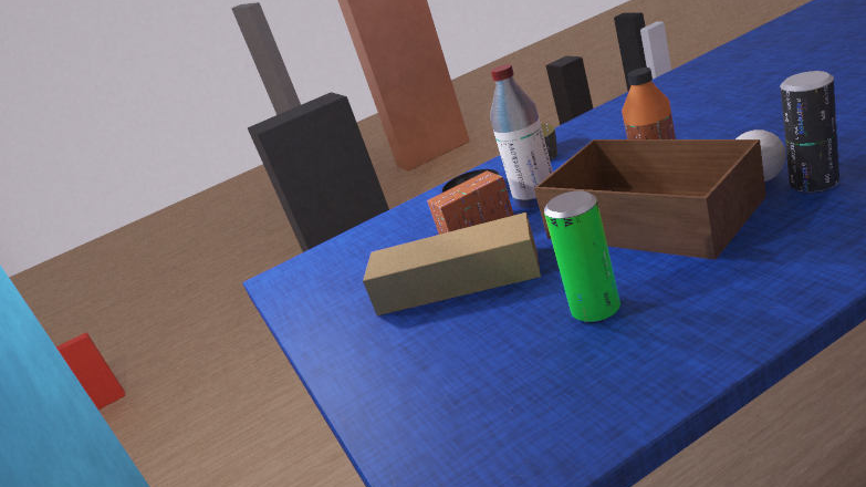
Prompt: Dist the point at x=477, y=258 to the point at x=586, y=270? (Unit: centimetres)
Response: 17.3

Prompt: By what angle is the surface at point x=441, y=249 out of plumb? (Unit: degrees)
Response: 90

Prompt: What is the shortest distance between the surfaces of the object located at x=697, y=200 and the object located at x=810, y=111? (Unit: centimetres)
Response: 2.9

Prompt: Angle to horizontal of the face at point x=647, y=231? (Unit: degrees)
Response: 90

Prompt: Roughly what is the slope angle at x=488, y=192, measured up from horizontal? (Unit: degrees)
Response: 89

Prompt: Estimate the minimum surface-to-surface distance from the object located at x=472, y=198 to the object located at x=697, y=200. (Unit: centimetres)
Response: 8.3

